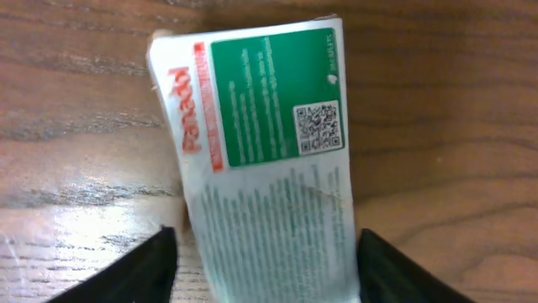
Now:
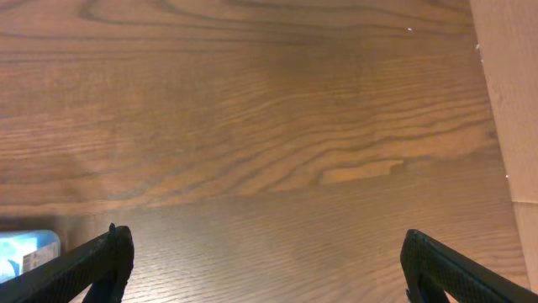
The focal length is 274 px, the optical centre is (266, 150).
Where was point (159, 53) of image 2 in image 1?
out of view
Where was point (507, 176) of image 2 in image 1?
out of view
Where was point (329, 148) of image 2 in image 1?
[534, 199]
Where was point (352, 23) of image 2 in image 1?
out of view
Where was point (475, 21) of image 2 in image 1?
out of view
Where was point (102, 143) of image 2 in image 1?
out of view
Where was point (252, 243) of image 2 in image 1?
out of view
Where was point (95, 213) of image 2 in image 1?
out of view
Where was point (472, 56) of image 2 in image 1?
out of view
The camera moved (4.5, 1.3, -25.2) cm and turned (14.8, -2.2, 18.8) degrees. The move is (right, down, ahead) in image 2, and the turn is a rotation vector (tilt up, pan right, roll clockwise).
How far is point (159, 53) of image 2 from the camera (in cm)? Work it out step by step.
Same point in image 1: out of view, so can't triangulate
Depth ≈ 35.3 cm
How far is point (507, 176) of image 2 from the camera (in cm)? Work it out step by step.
Same point in image 1: out of view, so can't triangulate
Depth ≈ 38.4 cm
